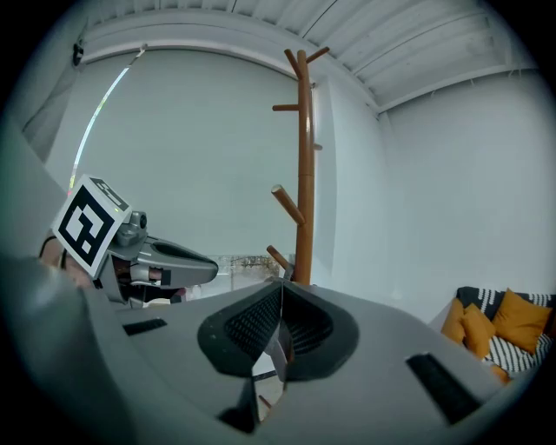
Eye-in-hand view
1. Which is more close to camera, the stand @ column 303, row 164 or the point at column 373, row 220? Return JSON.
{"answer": "stand @ column 303, row 164"}
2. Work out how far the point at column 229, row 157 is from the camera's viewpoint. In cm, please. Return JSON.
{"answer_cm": 74.1}
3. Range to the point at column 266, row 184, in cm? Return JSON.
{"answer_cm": 84.7}
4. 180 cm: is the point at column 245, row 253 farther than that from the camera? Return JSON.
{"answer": false}
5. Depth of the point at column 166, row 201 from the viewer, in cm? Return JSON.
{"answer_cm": 59.0}
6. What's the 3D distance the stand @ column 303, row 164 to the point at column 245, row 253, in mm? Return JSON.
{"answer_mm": 675}
